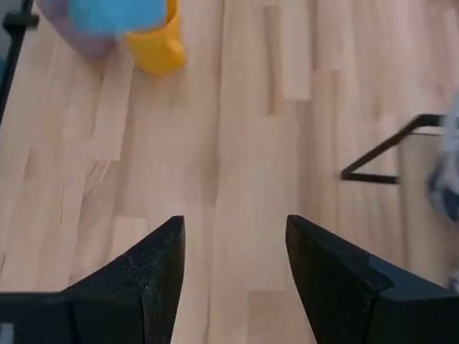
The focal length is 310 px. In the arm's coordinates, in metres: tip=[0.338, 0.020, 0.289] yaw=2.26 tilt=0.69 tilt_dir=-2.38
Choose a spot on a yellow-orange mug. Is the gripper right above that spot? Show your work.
Yellow-orange mug: at (156, 46)
Going straight down, the gripper lands at: (231, 265)
Error right in the picture: about -0.093 m
Error up in the picture: about 0.275 m
Picture right, in the arm's axes = (cos(yaw), sin(yaw)) = (cos(2.26), sin(2.26)) = (-0.636, 0.772)
Picture up, in the arm's axes = (-sin(yaw), cos(yaw)) = (-0.772, -0.636)
Move = error right * picture right + error up * picture up = -0.093 * (-0.636, 0.772) + 0.275 * (-0.772, -0.636) = (-0.153, -0.247) m
New position = tip + move = (0.338, 0.020) + (-0.153, -0.247) = (0.185, -0.227) m
Distance to move = sqrt((-0.153)^2 + (-0.247)^2) = 0.291 m
Lined up (within 0.02 m)? 0.291 >= 0.02, so no
